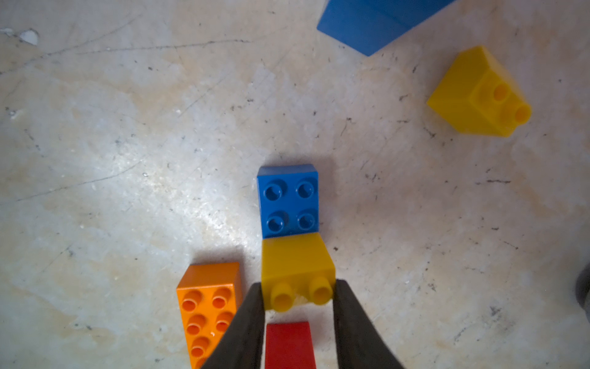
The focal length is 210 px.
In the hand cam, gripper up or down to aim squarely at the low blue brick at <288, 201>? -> Up
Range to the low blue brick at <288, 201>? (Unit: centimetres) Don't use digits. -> Eleven centimetres
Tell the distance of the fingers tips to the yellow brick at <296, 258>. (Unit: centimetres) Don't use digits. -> Two centimetres
